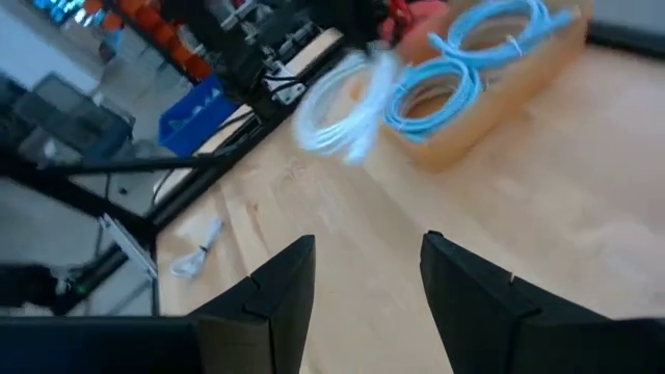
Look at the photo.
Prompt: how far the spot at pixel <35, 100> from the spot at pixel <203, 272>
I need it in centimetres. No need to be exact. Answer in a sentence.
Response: In the real scene, the spot at pixel <35, 100> and the spot at pixel <203, 272> are separated by 339 cm, point to point.

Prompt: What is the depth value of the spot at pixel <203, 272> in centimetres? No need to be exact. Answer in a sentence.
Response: The spot at pixel <203, 272> is at a depth of 57 cm.

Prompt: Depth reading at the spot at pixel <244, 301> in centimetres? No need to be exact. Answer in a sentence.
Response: Looking through the camera, the spot at pixel <244, 301> is about 6 cm away.

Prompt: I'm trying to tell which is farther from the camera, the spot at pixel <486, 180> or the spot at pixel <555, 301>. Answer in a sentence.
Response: Comparing how far the spot at pixel <486, 180> and the spot at pixel <555, 301> are from the camera, the farther is the spot at pixel <486, 180>.

